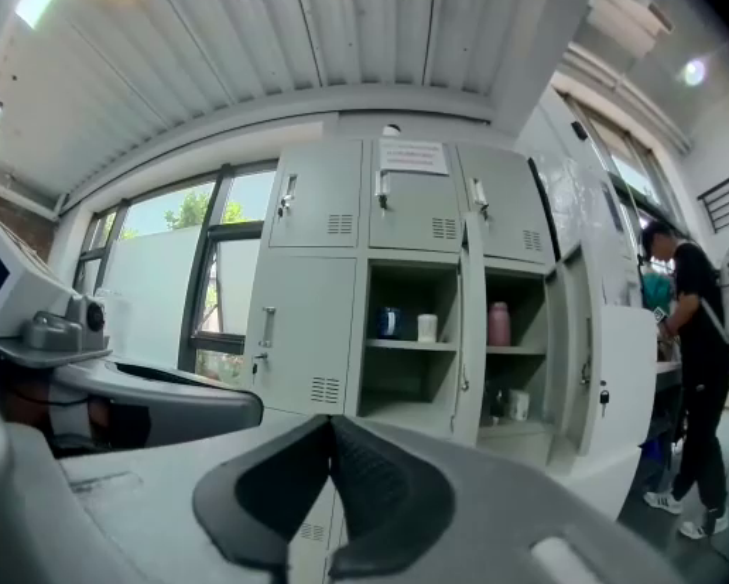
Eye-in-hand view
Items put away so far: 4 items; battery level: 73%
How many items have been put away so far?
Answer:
4 items
What's the distance to point (273, 463) from the camera position? Round it.
Answer:
6 centimetres
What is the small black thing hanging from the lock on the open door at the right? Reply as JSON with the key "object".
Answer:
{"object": "key"}
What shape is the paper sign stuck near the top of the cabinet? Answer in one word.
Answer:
Rectangular
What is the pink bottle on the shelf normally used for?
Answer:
It is normally used for holding a drink.
